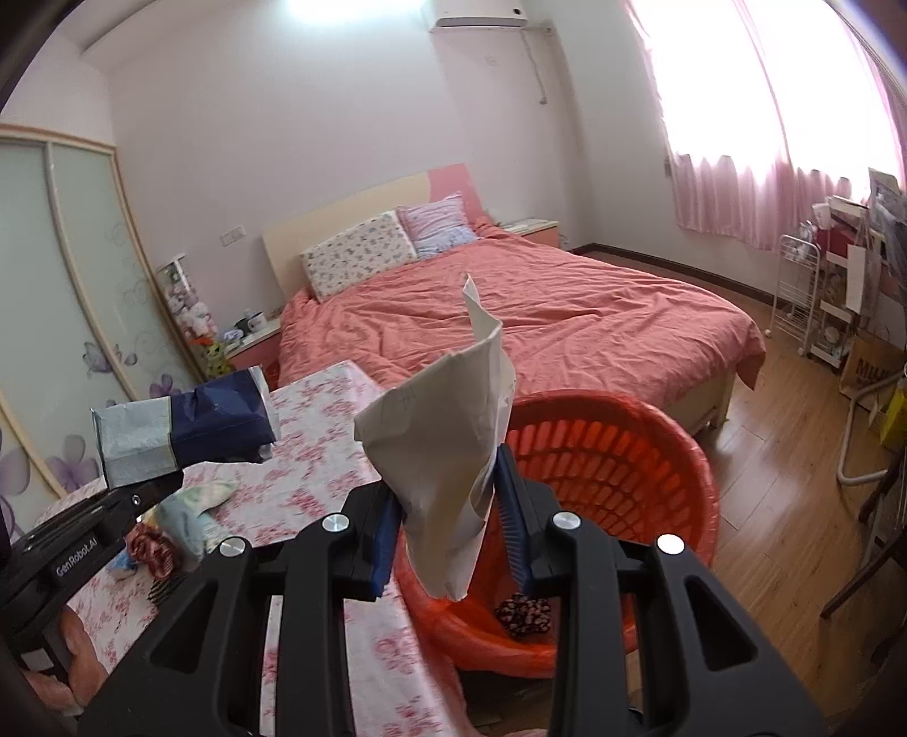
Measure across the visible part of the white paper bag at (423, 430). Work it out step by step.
Real size: about 4.0 cm
Edge pixels: (356, 416), (496, 446)
Apparent size = sqrt((496 - 356)^2 + (446 - 416)^2) = 143 px
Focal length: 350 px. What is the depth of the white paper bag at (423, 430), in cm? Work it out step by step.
Distance from the camera = focal length * real size / apparent size = 350 * 4.0 / 143 = 9.8 cm
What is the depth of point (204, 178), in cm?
159.7
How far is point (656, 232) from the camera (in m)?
2.164
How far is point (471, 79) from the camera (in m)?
1.931
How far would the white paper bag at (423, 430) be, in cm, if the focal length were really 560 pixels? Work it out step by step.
Distance from the camera = focal length * real size / apparent size = 560 * 4.0 / 143 = 15.7 cm
